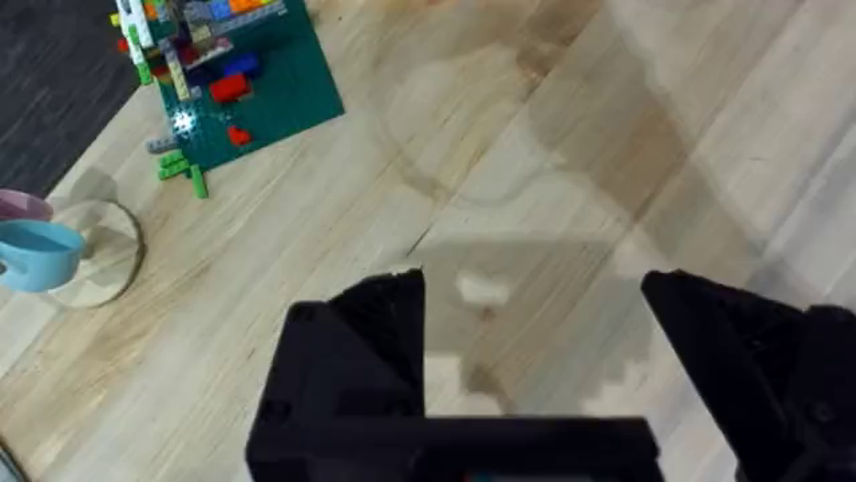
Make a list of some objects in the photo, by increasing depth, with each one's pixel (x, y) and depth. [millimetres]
1. light blue cup: [35, 256]; 339 mm
2. white lego brick: [137, 18]; 365 mm
3. red lego brick: [187, 54]; 413 mm
4. red lego brick: [228, 89]; 439 mm
5. blue lego brick: [248, 64]; 440 mm
6. red lego brick: [240, 137]; 443 mm
7. round wooden coaster: [113, 256]; 445 mm
8. bright green lego brick: [197, 177]; 449 mm
9. bright green lego brick: [178, 168]; 450 mm
10. green lego baseplate: [294, 91]; 454 mm

